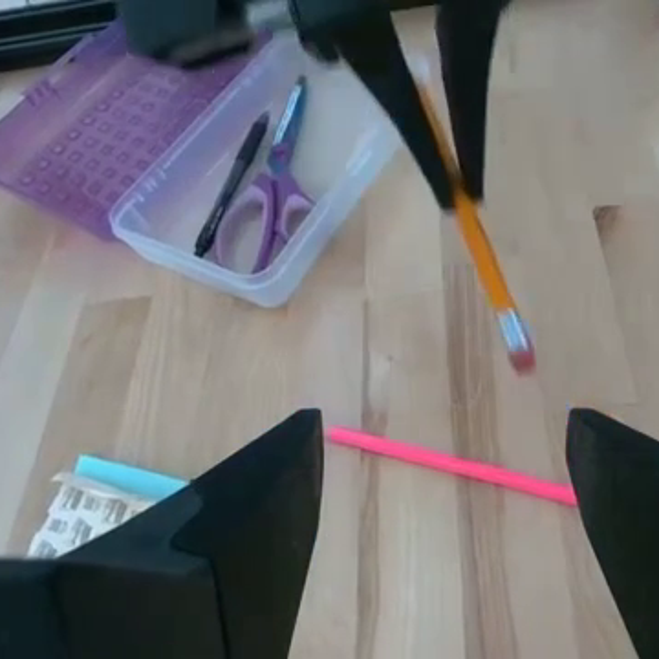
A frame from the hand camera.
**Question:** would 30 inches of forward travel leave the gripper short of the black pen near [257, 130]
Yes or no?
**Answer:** No.

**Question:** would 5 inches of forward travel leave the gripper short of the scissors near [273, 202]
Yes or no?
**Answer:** Yes.

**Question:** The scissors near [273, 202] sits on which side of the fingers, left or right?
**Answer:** Left.

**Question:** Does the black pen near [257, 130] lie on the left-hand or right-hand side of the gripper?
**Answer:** Left.

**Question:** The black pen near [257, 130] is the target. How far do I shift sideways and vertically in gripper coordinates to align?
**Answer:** Left by 4.5 inches, then up by 1.9 inches.

